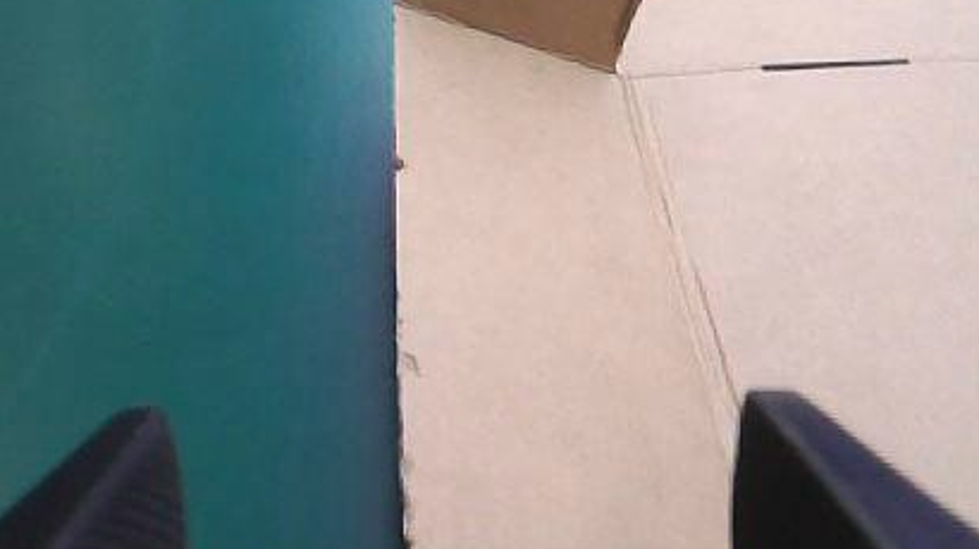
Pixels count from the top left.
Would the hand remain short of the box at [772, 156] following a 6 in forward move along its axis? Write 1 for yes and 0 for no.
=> 1
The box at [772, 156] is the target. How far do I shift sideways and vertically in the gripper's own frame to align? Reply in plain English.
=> It's 4.8 in to the right and 3.0 in down.
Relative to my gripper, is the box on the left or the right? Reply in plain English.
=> I'd say right.
